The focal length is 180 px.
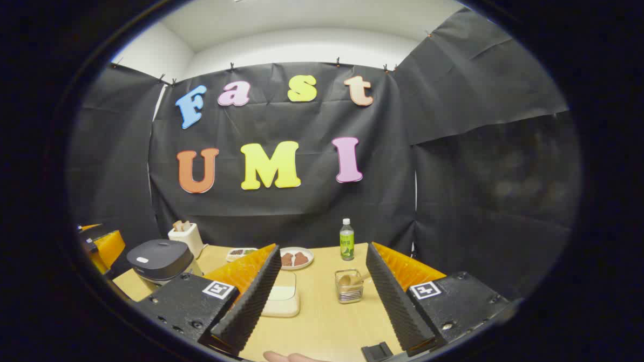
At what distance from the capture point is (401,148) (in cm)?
104.0

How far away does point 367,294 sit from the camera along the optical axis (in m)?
0.427

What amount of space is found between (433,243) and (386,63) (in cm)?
164.0

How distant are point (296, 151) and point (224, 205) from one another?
593mm

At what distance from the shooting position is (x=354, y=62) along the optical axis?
1.083m

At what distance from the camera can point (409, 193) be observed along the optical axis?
1.032m

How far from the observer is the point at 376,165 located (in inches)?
41.34

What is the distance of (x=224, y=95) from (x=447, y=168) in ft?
4.956

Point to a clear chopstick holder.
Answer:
[349,288]

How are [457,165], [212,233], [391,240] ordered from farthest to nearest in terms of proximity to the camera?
[391,240], [212,233], [457,165]

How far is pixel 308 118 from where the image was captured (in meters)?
1.052

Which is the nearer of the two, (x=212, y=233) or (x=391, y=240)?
(x=212, y=233)

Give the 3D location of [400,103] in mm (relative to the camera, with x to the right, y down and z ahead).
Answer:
(571, -643, 1046)

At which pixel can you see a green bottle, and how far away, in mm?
(347, 240), 696 mm

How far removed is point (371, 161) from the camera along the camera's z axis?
3.449ft

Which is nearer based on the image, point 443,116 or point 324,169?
point 443,116

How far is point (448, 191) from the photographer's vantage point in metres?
0.759

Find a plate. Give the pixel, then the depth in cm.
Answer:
(296,258), 72.3 cm

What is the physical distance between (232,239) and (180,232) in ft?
1.272

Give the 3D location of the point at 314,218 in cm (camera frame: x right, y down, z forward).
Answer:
(-4.2, 25.9, 101.4)

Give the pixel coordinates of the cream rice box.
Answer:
(282, 300)
